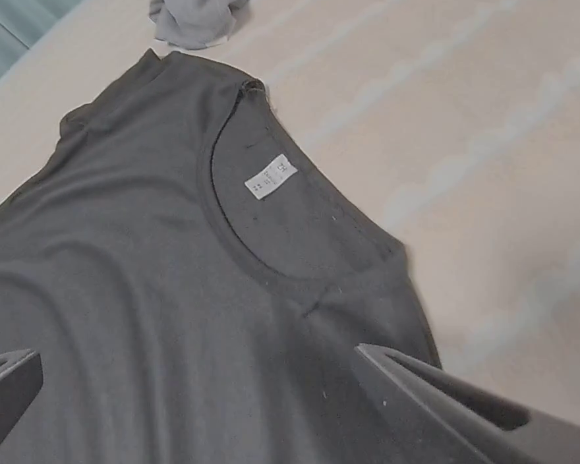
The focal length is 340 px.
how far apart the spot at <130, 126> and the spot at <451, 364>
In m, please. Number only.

0.320

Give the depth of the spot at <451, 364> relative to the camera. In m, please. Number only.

0.148

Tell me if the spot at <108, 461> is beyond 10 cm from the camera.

Yes

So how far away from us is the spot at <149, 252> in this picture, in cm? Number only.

23.1

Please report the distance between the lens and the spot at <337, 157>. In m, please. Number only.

0.214

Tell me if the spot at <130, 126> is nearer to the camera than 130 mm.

No

